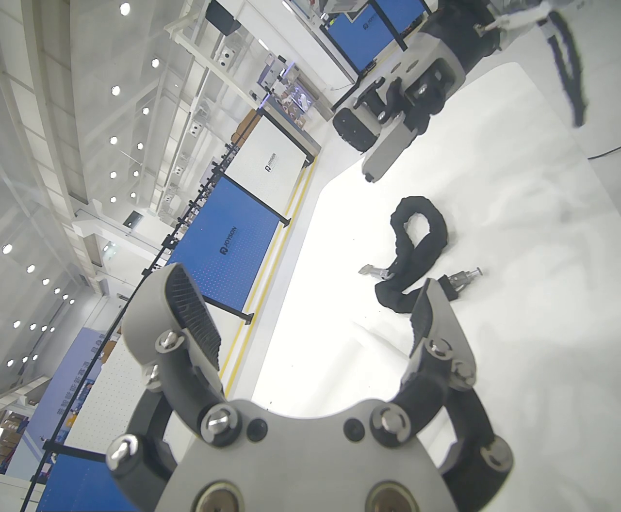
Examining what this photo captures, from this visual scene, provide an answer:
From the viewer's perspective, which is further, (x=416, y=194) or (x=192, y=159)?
(x=192, y=159)

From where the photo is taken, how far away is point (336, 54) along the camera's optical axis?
327.2 cm

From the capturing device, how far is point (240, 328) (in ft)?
8.71

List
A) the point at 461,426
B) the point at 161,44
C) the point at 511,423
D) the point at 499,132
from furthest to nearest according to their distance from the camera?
the point at 161,44 → the point at 499,132 → the point at 511,423 → the point at 461,426

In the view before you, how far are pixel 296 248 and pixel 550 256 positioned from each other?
2.32 metres

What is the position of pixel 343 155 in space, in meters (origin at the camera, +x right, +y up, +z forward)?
(0.450, 1.271, 2.677)

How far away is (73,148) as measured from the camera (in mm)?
3317

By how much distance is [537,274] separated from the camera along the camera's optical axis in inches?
8.96

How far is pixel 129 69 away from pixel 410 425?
5.35 metres

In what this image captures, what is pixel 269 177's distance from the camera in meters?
3.24

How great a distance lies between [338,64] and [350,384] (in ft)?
14.35

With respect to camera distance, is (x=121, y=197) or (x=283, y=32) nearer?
(x=283, y=32)

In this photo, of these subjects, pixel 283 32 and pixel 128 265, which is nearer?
pixel 283 32

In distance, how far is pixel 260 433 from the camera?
0.193 feet

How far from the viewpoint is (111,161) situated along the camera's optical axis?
428.3cm

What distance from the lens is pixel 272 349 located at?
1.752 ft

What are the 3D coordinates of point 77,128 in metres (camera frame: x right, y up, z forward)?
(-3.408, 2.047, 3.178)

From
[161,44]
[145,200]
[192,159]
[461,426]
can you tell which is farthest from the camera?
[145,200]

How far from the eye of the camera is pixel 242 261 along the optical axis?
111.47 inches

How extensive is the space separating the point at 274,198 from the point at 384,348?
10.491 ft

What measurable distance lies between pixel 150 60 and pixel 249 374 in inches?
201.83

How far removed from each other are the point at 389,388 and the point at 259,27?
4.69m

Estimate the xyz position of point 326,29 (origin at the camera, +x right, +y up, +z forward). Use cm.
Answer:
(29.8, 329.0, 303.8)
